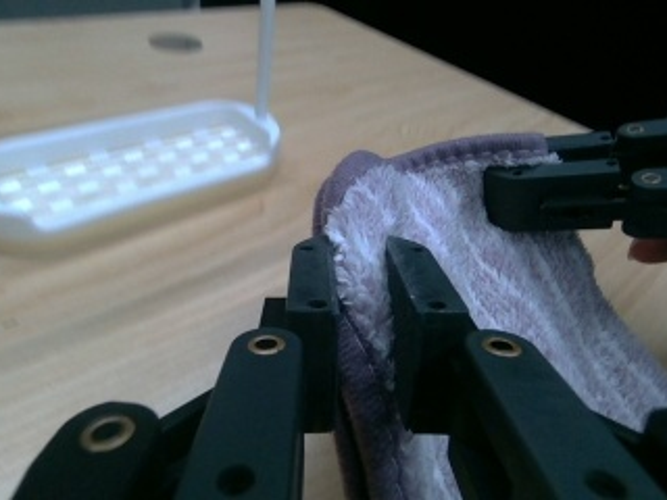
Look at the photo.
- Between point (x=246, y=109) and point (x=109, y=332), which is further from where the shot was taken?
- point (x=246, y=109)
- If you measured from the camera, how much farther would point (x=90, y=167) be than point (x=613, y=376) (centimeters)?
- 7.0 centimetres
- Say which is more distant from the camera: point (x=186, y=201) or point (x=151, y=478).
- point (x=186, y=201)
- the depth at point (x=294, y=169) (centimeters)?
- 29.1 centimetres
